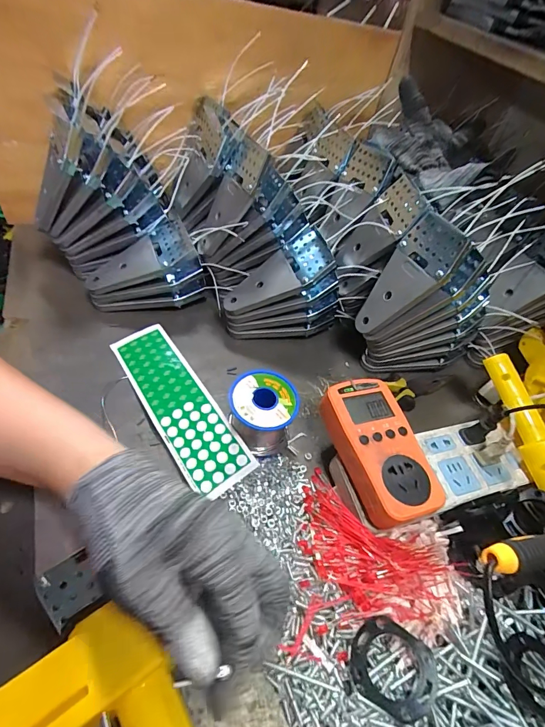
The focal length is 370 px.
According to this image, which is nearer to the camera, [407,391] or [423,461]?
[423,461]

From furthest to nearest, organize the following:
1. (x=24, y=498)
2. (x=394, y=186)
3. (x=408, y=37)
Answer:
(x=408, y=37) > (x=394, y=186) > (x=24, y=498)

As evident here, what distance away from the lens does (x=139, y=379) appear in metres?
0.400

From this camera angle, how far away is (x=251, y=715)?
0.248 metres

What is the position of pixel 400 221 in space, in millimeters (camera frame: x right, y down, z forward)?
(142, -158, 407)

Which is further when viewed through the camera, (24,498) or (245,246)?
(245,246)

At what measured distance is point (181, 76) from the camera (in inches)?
20.47

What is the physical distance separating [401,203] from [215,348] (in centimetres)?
27.5

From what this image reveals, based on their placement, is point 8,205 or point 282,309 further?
point 8,205

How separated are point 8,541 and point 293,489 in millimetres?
236

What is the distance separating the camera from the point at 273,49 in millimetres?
479

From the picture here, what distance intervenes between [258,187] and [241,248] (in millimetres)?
76

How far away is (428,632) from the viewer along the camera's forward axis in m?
0.286

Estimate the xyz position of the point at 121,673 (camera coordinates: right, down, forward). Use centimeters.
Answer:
(-8.6, 17.7, 21.0)

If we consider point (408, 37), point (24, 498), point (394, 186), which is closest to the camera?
point (24, 498)

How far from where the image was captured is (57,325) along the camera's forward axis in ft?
1.452

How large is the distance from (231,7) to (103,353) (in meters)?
0.457

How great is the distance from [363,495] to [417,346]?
0.216 m

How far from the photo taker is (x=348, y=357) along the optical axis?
484 millimetres

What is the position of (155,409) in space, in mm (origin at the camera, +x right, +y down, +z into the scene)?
(-118, 47, 373)

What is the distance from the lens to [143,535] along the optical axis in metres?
0.187

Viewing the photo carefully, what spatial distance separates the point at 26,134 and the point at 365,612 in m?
0.652

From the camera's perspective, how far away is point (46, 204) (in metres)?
0.429
